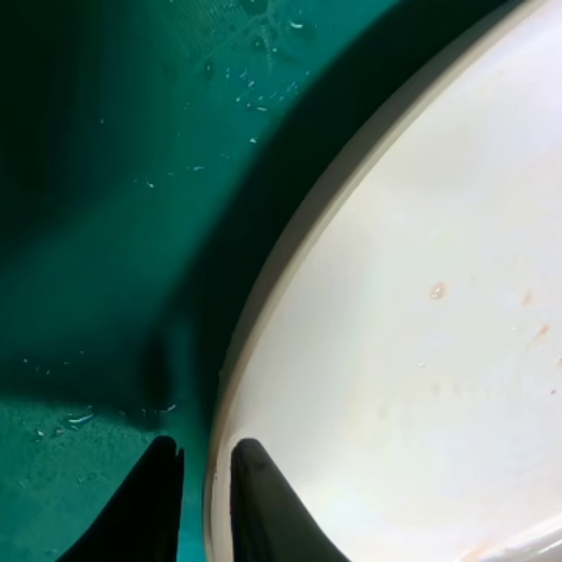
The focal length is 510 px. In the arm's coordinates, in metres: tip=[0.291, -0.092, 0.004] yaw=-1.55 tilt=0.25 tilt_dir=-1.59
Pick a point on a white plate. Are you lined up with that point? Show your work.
White plate: at (473, 344)
Going straight down, the gripper lands at: (187, 417)
Gap right in the image ≈ 0.069 m
Gap up in the image ≈ 0.008 m
Image right, in the arm's axes = (cos(yaw), sin(yaw)) = (cos(-1.55), sin(-1.55)) = (0.021, -1.000)
Image up, in the arm's axes = (-sin(yaw), cos(yaw)) = (1.000, 0.021)
Move = gap right × image right + gap up × image up = 0.069 × (0.021, -1.000) + 0.008 × (1.000, 0.021) = (0.009, -0.069) m
New position = tip + move = (0.291, -0.092) + (0.009, -0.069) = (0.300, -0.161) m
Distance to move = √(0.009² + (-0.069)²) = 0.070 m
Lined up (within 0.02 m)? 0.070 ≥ 0.02, so no
